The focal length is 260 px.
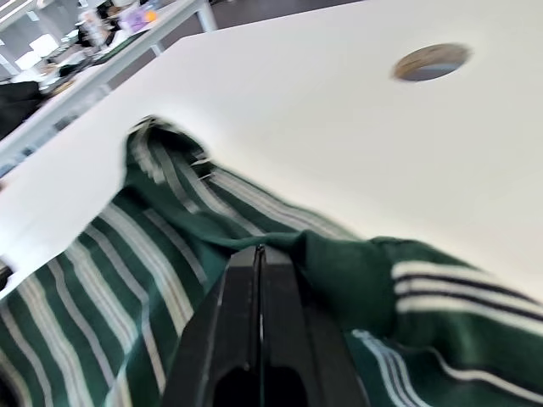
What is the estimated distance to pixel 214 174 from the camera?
0.730ft

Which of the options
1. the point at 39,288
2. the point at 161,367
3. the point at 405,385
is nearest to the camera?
the point at 405,385

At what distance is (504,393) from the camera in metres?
0.081

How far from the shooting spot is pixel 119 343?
0.515ft

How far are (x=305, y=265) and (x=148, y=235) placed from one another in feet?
0.511

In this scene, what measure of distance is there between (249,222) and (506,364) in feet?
0.448

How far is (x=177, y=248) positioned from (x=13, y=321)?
0.451 ft

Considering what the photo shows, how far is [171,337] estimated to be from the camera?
0.468 feet

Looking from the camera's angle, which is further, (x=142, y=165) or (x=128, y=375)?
(x=142, y=165)

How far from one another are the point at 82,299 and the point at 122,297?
3.5cm

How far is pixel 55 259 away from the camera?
217 millimetres

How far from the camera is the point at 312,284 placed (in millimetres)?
74

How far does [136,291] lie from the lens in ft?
0.565

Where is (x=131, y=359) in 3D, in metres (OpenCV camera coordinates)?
(-0.076, 0.076, 0.141)

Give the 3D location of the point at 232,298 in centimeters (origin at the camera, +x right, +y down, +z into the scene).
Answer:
(-1.0, 2.0, 6.5)

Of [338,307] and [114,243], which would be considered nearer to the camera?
[338,307]

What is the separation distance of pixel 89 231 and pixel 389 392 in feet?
0.841

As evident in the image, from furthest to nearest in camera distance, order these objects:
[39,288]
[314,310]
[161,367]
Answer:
1. [39,288]
2. [161,367]
3. [314,310]

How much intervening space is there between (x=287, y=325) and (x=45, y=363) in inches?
7.75

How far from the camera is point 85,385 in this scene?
149 mm

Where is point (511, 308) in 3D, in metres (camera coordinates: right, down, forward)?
(0.080, 0.029, 0.084)

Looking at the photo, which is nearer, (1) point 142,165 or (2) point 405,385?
(2) point 405,385

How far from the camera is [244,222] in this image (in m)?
0.175
